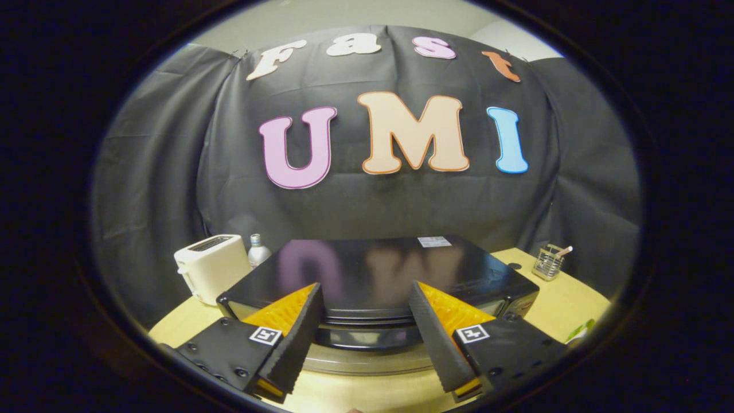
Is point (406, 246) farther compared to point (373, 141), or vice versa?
point (373, 141)

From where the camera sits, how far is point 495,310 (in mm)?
128

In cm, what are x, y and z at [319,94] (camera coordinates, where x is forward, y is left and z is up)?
(51.9, 18.4, 48.7)

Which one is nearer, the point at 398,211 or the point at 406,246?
the point at 406,246

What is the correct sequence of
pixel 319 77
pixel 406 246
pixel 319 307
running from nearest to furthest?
pixel 319 307 → pixel 406 246 → pixel 319 77

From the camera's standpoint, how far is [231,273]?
1.193 ft

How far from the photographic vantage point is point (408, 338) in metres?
0.118

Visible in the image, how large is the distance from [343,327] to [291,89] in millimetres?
815

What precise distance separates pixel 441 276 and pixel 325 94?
27.30 inches

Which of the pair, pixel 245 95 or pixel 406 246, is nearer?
pixel 406 246

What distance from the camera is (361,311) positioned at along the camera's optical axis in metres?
0.135

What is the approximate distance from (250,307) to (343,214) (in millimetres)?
494

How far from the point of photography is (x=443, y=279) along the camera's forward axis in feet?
0.580

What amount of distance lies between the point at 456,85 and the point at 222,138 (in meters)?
0.990

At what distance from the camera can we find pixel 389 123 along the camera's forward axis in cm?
52.8

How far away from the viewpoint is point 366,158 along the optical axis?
56.3 cm

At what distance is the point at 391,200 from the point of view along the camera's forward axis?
591 millimetres

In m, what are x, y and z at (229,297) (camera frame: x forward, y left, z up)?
(0.126, 0.139, -0.094)

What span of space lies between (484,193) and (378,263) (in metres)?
0.548

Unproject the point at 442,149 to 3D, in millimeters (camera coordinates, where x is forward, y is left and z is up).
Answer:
(548, -233, 241)

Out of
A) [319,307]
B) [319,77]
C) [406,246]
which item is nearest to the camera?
[319,307]

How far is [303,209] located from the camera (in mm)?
610

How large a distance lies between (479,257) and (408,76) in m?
0.699
